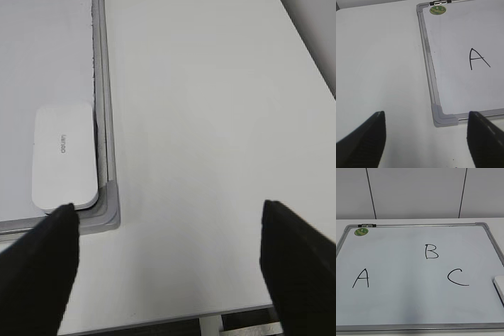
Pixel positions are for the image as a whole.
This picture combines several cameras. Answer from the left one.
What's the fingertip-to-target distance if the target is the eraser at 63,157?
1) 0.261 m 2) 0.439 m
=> 1
